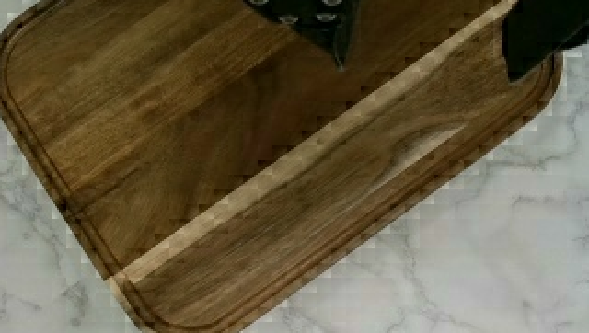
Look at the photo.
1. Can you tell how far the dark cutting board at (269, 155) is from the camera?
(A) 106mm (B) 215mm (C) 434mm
C
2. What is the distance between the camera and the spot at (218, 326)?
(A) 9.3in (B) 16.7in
B
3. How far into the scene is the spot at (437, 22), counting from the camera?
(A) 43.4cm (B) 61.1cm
A
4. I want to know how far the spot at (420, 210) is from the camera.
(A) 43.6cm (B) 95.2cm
A
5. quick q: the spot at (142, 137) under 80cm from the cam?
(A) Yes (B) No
A
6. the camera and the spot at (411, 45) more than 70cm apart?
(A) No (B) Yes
A
